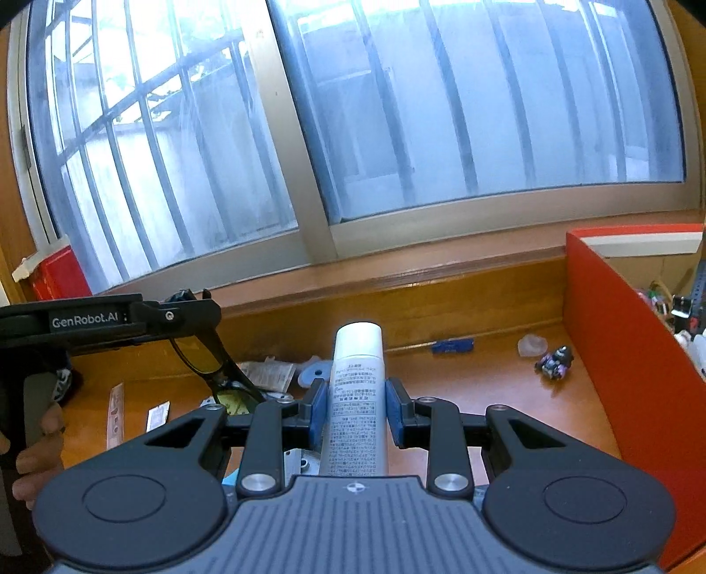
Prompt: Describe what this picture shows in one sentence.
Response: A gripper holds a white tube with small printed text over a wooden surface scattered with small items, with a red-sided box on the right, a hand on a black device at the left and a barred window behind.

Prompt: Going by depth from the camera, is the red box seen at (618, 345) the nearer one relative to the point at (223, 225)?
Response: Yes

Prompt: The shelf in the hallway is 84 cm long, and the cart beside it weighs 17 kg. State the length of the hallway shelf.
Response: 84 cm

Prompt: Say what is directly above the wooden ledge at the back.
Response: a window

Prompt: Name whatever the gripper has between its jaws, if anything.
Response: a white capped tube or bottle

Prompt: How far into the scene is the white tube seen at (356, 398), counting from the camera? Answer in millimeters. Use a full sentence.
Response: Seen from the camera, the white tube seen at (356, 398) lies at a depth of 124 mm.

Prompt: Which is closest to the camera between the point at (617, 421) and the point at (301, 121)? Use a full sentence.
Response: In this photo, of the point at (617, 421) and the point at (301, 121), the one closer to the camera is the point at (617, 421).

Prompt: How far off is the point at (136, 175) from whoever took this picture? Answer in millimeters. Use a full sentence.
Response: Looking through the camera, the point at (136, 175) is about 564 mm away.

